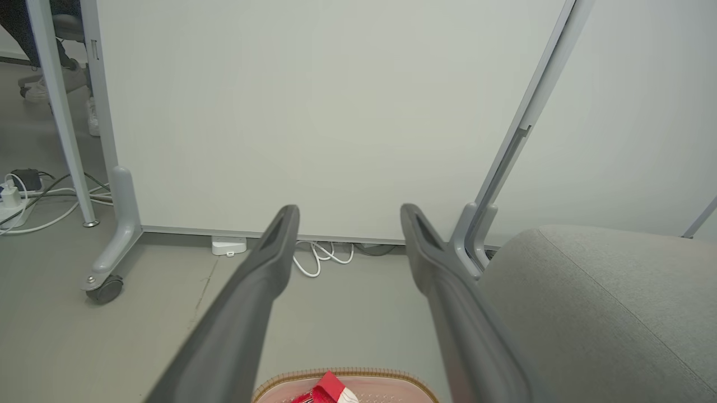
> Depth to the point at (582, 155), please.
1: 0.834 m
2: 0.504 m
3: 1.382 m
1
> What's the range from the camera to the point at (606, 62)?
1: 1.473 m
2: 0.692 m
2
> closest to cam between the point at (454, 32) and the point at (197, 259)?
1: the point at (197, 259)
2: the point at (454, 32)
2
